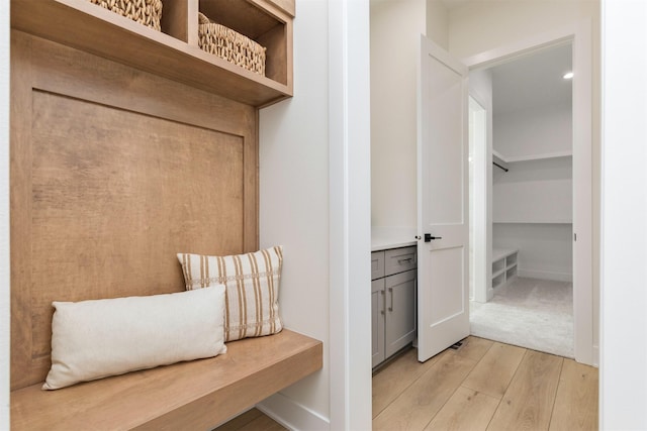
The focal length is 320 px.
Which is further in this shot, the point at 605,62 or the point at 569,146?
the point at 569,146

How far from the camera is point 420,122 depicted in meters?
2.14

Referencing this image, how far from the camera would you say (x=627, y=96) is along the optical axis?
2.63 ft

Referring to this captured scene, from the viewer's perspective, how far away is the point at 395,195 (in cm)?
258

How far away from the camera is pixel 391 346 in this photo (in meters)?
2.07

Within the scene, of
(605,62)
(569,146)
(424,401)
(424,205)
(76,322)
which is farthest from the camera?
(569,146)

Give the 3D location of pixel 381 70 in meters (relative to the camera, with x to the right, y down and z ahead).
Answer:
(0.49, -1.23, 2.67)

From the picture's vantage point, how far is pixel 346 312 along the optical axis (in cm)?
126

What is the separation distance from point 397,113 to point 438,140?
17.8 inches

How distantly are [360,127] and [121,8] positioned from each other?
3.01 ft

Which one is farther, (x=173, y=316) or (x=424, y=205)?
(x=424, y=205)

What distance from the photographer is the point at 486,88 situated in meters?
3.57

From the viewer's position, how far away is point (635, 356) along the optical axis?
794 mm

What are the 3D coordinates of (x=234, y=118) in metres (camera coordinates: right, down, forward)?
(-0.44, -0.48, 1.57)

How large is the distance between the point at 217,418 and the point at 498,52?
2.96 meters

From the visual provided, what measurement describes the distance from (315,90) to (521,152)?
469cm

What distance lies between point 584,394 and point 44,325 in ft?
8.31

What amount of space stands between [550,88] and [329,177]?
14.0 feet

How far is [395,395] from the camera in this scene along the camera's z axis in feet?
5.70

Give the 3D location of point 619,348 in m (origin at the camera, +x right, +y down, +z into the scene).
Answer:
(0.76, 0.34, 0.81)

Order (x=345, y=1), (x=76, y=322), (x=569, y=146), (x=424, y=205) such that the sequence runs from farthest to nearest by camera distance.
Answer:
(x=569, y=146)
(x=424, y=205)
(x=345, y=1)
(x=76, y=322)

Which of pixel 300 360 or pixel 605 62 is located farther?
pixel 300 360

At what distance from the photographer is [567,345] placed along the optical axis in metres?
2.34
